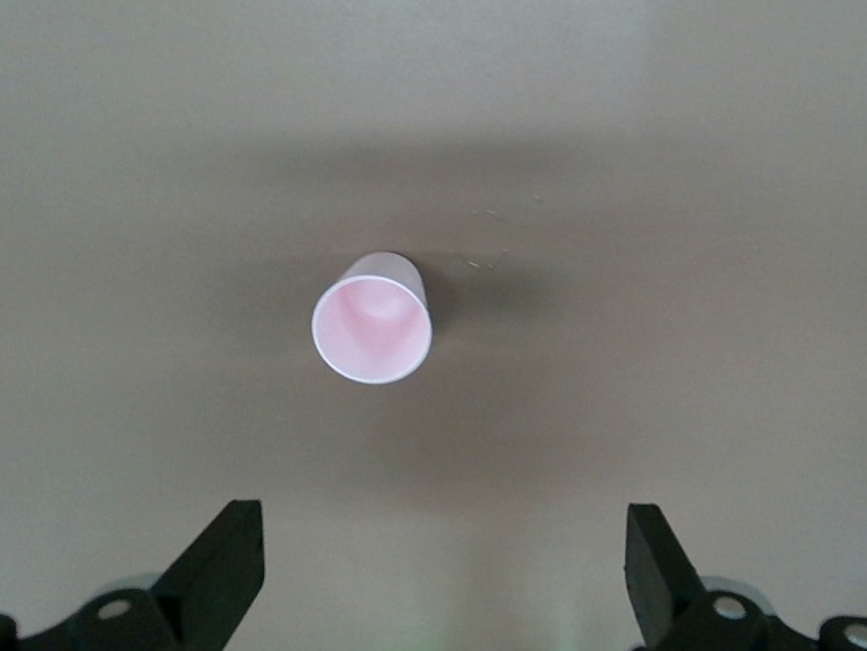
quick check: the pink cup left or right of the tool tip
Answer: Left.
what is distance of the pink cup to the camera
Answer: ~46.7 centimetres.
